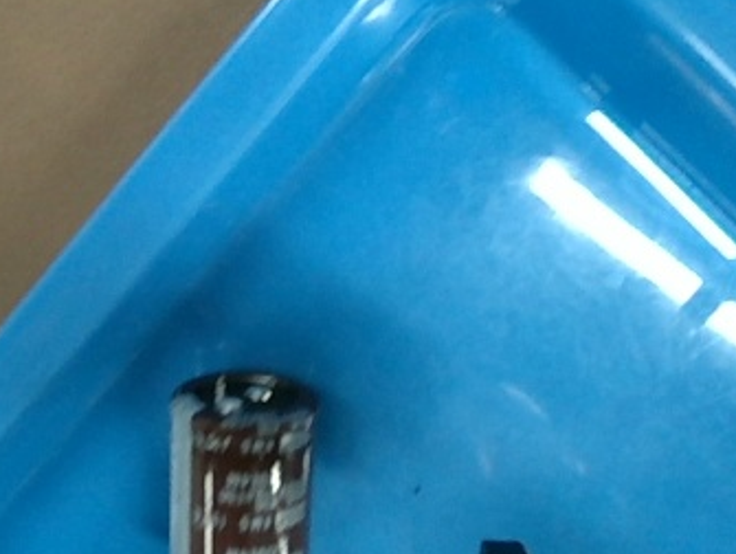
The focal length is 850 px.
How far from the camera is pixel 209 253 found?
0.174 metres

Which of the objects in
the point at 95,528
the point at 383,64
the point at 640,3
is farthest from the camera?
the point at 95,528

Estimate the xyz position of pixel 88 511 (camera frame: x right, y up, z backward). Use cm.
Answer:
(-6.5, -5.4, -19.2)

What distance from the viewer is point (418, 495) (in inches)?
7.73

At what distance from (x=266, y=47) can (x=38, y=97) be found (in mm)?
60

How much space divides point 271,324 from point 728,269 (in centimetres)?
9.8

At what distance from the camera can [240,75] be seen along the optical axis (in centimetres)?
14.3

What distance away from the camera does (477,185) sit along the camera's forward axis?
180 mm

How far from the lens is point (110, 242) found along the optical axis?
0.488 ft

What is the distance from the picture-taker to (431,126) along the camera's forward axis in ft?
0.579

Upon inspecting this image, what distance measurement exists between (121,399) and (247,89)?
0.264 ft

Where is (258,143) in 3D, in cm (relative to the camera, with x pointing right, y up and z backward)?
(-2.0, 2.3, -14.9)

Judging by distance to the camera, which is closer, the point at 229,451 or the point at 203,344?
the point at 229,451

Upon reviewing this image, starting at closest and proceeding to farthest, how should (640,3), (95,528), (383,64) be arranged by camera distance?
(640,3) → (383,64) → (95,528)

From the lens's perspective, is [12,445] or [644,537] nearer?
[12,445]

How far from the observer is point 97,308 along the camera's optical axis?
15.2cm

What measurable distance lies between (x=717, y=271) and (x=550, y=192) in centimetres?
4.0

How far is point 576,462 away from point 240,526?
7.9cm

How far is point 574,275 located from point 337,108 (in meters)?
0.062

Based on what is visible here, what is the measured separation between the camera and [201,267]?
0.580 feet

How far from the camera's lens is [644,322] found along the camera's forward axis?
19.0 cm

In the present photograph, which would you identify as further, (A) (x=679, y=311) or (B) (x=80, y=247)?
(A) (x=679, y=311)

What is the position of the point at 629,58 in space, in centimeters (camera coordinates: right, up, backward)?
(4.8, 4.1, -16.3)
